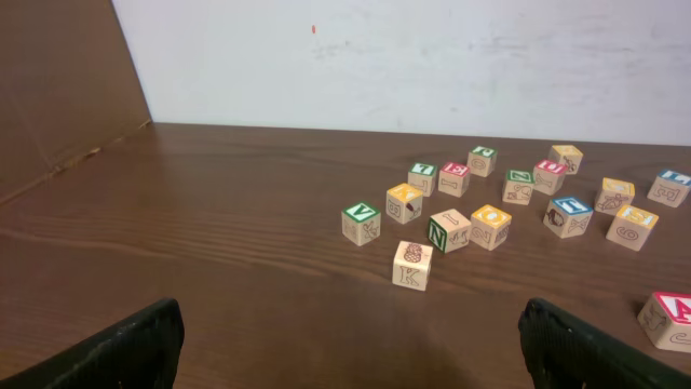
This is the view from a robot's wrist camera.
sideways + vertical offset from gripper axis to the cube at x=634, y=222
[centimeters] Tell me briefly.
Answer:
Shift 27.9 cm to the right and 10.0 cm down.
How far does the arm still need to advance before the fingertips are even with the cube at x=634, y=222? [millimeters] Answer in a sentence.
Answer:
The axial distance from the jaws to the cube at x=634, y=222 is 222 mm.
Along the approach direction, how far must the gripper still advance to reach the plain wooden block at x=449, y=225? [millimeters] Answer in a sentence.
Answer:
The forward distance from the fingertips along the gripper's pointing direction to the plain wooden block at x=449, y=225 is 222 mm.
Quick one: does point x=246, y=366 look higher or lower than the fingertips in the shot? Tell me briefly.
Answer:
In the shot, point x=246, y=366 appears lower than the fingertips.
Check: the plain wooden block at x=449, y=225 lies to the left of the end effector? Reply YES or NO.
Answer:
NO
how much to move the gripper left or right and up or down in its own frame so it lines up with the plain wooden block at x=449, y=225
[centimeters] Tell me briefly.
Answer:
Shift 9.9 cm to the right and 10.4 cm down.
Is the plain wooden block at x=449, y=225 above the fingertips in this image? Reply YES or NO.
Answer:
YES.
